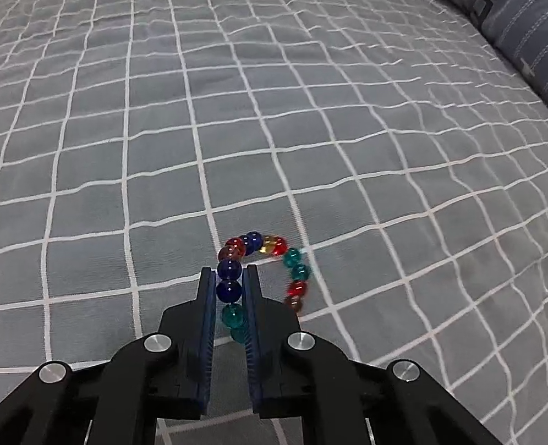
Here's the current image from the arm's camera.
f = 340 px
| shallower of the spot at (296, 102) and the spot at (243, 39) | The spot at (296, 102) |
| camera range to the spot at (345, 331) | 6.7 in |
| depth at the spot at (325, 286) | 7.1 in |
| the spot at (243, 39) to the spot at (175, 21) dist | 3.3 in |
